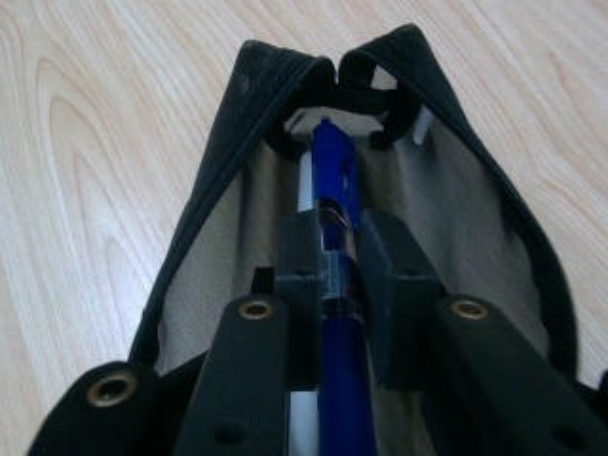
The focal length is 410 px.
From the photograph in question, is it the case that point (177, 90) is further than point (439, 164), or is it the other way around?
point (177, 90)

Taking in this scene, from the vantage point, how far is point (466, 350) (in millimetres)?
62

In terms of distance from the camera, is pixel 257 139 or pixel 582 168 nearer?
pixel 257 139

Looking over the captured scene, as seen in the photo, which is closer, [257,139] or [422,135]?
[257,139]

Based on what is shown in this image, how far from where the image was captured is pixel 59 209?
0.614ft

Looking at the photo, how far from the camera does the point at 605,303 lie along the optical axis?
161mm

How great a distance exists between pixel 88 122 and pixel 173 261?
0.137 m

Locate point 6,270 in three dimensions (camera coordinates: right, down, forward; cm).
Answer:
(-13.1, 1.9, 17.8)

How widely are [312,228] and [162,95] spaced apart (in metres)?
0.149

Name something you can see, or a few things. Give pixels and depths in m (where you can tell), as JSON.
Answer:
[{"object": "pencil case", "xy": [209, 257], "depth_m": 0.163}, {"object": "blue pen", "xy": [333, 179]}]

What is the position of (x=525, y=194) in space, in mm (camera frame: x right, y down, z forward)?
(95, -14, 177)

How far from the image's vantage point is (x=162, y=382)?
0.063 metres

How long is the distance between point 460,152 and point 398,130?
3.3 cm

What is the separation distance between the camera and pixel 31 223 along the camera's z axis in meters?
0.186

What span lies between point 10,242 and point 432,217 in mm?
187

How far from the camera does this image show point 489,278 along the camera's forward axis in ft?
0.545

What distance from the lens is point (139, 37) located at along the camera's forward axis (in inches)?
8.67

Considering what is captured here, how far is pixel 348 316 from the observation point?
95mm
